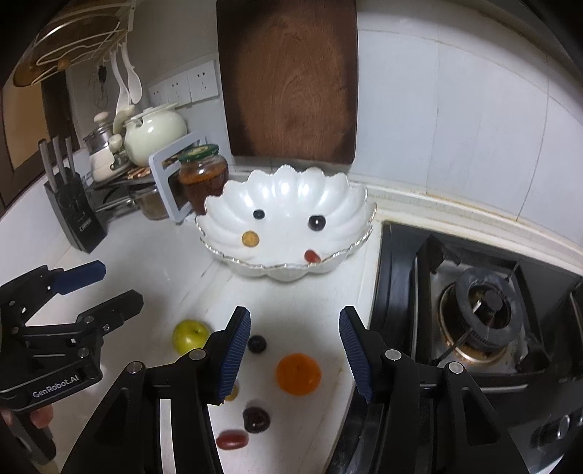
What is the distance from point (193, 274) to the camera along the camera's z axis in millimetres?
336

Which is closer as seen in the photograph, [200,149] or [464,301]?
[464,301]

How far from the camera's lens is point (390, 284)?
29.2 centimetres

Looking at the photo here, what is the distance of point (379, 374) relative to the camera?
0.07m

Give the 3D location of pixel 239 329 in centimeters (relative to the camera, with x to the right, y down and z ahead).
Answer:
(-2.5, 3.5, 9.5)

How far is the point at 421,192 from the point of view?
15.45 inches

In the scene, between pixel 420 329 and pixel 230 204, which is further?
pixel 230 204

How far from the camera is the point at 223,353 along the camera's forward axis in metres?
0.08

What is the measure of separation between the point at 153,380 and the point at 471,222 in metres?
0.53

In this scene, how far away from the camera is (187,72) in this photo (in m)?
0.35

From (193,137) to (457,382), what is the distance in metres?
0.56

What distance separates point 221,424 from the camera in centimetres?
17.2

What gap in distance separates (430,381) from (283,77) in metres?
0.44

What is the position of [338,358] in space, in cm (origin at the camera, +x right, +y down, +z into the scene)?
(4.9, 11.9, 22.7)

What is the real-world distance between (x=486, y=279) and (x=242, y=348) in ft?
1.02

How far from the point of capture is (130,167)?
42.7 centimetres

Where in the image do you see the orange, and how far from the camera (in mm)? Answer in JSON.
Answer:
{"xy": [298, 373], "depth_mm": 188}

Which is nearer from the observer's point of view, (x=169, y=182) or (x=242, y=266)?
(x=242, y=266)
